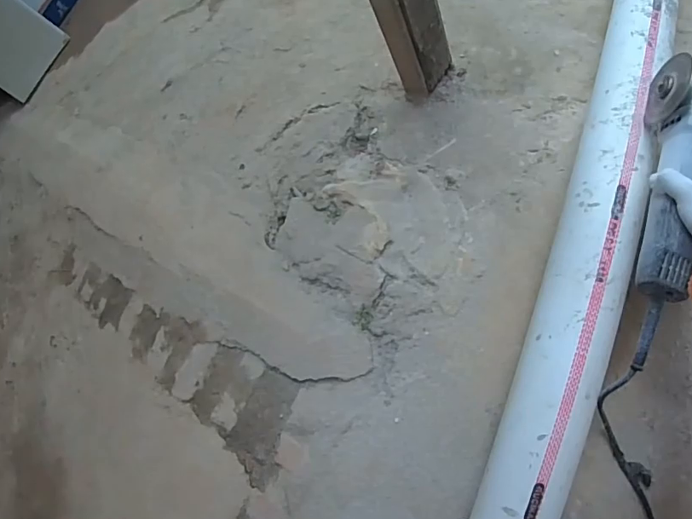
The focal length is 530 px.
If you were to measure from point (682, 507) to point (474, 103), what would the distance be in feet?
1.850

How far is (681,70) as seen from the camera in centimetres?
43.3

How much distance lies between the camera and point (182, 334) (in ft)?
2.396

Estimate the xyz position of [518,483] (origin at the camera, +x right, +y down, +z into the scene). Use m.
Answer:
(0.155, 0.204, 0.429)

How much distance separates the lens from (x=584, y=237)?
47.4 centimetres

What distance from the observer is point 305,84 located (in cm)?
77.3

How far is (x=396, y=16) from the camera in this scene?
0.541 meters

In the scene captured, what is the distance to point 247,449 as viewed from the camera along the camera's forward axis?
0.650m

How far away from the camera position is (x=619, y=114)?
0.496 metres

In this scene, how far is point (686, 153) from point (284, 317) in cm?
50.1

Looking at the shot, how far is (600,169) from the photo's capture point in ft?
1.597

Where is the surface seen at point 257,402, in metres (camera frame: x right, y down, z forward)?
(-0.119, 0.182, 0.662)

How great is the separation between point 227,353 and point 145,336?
162 millimetres

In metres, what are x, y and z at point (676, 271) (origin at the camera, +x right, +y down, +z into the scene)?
(0.286, 0.000, 0.394)

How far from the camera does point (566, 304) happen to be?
1.519ft

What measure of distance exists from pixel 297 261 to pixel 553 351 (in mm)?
343
